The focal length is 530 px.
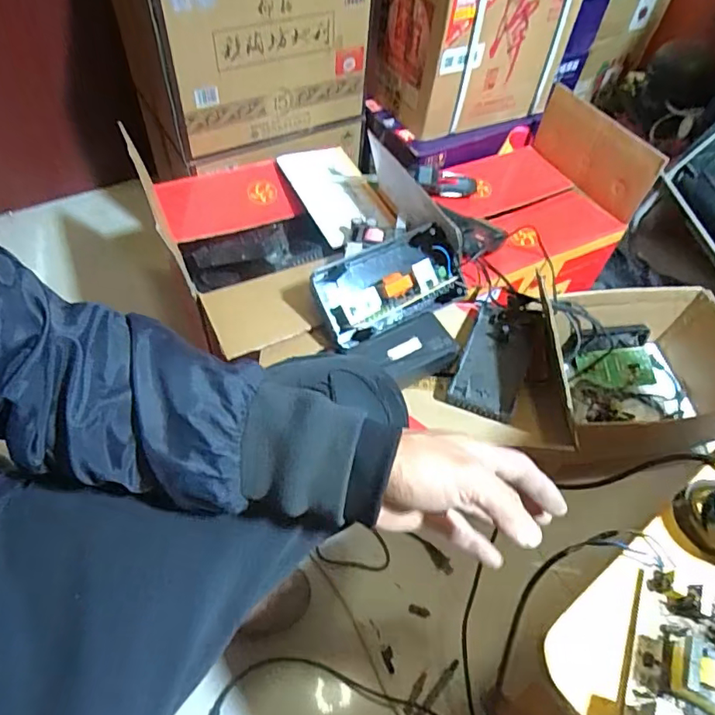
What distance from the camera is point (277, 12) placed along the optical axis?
0.789 m

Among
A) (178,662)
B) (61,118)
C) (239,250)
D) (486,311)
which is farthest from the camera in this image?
(61,118)

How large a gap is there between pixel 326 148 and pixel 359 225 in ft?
0.819

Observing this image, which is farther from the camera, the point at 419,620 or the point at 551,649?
the point at 419,620

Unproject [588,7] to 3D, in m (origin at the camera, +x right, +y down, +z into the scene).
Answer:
(0.545, -0.828, 1.196)

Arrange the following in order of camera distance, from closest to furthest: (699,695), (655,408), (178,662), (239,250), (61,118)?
(699,695), (178,662), (239,250), (655,408), (61,118)

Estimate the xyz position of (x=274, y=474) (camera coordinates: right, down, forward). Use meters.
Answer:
(-0.054, 0.076, 0.352)

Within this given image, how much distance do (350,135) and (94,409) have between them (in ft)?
2.902

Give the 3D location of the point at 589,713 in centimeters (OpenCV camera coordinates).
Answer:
(12.8, 19.6, 30.9)

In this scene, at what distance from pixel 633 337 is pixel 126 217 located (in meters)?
1.153

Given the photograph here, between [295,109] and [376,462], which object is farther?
[295,109]

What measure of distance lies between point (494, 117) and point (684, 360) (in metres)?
0.615

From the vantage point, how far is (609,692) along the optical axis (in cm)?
31.5

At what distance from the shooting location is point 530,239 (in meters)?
0.938

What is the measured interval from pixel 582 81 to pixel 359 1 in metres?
0.866

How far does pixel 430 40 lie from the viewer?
0.859 metres

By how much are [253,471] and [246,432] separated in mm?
31

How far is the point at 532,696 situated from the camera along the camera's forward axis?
69.8 centimetres

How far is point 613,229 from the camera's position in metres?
0.944

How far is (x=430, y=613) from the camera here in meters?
0.837

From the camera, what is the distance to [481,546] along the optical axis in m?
0.414

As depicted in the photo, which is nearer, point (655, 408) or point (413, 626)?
point (413, 626)

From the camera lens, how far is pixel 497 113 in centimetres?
101.8
